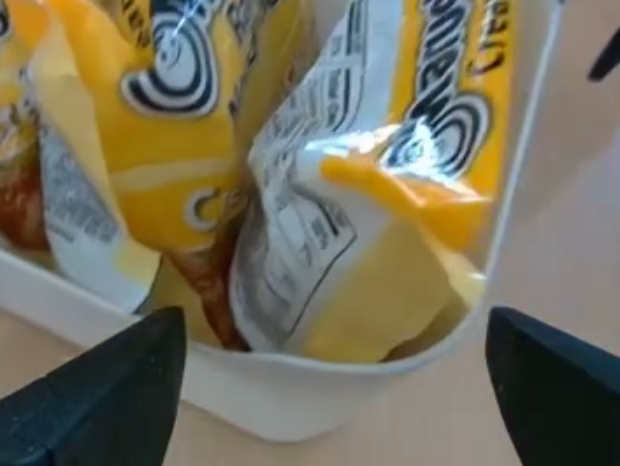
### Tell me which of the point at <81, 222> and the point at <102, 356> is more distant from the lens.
The point at <81, 222>

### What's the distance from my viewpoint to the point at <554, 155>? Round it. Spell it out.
Twenty-four centimetres

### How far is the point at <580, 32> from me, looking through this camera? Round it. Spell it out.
Twenty-nine centimetres

